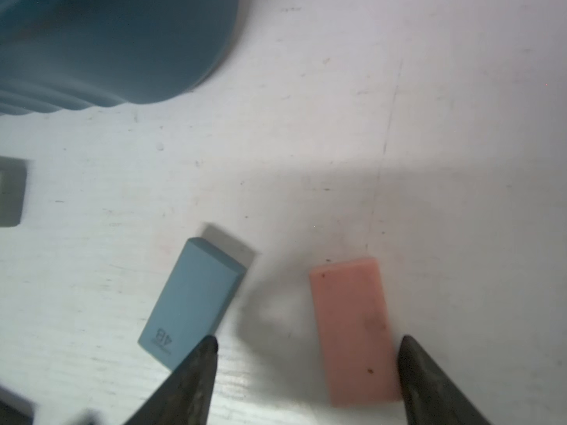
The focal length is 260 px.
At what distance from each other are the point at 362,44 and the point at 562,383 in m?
0.119

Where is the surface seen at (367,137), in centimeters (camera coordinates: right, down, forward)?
(2.9, -2.4, 8.8)

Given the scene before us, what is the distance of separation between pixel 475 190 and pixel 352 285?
0.049 meters

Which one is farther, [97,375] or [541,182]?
[97,375]

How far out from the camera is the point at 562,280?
76mm

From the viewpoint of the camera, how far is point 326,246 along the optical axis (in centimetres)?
9.2

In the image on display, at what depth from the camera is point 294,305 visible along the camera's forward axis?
9.4cm

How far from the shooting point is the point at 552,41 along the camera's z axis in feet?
0.246

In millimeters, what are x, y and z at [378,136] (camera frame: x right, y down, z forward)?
(33, -24, 87)

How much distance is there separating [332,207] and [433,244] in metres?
0.035

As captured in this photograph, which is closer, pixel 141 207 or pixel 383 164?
pixel 383 164

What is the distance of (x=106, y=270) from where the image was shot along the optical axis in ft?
0.365

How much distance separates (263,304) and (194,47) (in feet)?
0.284

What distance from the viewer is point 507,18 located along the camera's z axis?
0.078 metres

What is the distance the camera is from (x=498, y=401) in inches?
3.15

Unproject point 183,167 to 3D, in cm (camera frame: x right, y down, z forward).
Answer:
(-3.8, -1.6, 10.3)

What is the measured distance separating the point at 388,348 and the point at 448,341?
0.76 inches

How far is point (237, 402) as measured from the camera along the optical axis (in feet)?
0.327

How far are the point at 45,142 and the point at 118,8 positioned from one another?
0.078 metres

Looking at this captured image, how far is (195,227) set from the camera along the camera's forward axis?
0.102 meters
